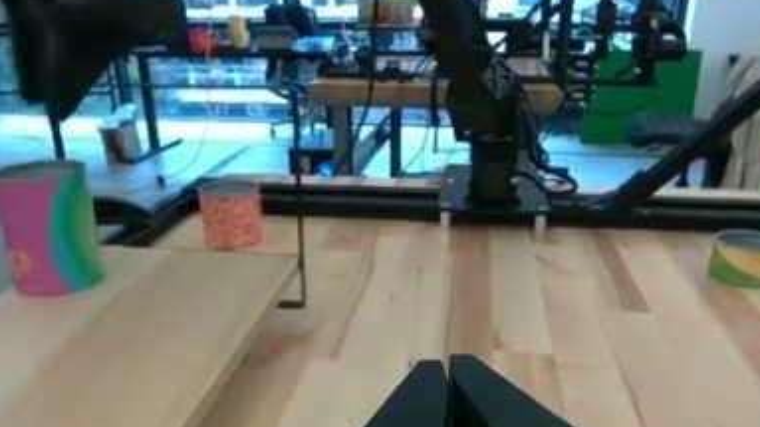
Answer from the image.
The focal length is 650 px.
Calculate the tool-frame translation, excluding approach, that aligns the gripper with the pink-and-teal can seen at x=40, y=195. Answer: The gripper should go 23.9 cm to the left and 4.1 cm down.
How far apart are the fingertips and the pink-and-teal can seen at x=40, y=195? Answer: I estimate 40.1 cm.
